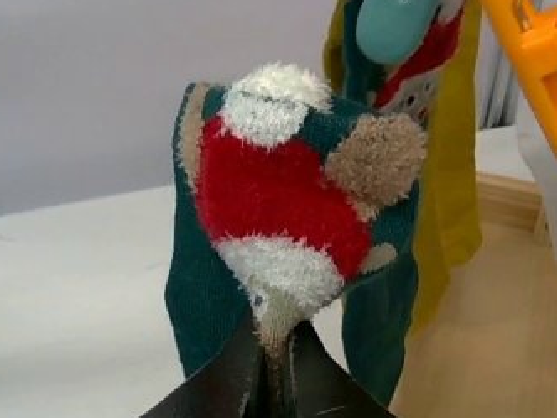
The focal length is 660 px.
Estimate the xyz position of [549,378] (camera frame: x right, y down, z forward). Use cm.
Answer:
(20.9, 13.1, 49.7)

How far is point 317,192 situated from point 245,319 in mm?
29

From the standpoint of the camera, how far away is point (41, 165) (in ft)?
2.37

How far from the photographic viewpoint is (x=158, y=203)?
694 mm

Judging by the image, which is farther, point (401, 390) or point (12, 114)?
point (12, 114)

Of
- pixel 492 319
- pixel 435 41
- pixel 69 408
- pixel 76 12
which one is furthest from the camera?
pixel 76 12

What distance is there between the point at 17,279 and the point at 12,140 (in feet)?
0.56

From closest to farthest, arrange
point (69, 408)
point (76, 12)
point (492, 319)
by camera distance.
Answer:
point (69, 408), point (492, 319), point (76, 12)

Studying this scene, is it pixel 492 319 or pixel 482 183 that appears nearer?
pixel 492 319

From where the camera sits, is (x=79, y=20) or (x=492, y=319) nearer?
(x=492, y=319)

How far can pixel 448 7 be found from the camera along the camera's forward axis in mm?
149

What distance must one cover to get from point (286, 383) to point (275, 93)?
0.06 meters

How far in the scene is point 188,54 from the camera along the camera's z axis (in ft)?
2.31

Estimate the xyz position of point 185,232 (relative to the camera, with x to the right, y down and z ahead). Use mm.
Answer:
(-21, 5, 146)

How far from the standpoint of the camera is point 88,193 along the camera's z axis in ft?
2.50

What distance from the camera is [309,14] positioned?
71.7cm

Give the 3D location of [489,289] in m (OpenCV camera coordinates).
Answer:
(0.186, 0.072, 0.576)

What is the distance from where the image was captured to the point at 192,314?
0.15m

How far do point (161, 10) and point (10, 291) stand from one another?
0.31 metres

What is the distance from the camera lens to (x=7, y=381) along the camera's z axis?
511mm

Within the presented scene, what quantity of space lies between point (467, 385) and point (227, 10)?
0.44 metres

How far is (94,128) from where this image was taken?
719 mm

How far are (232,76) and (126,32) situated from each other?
0.404ft
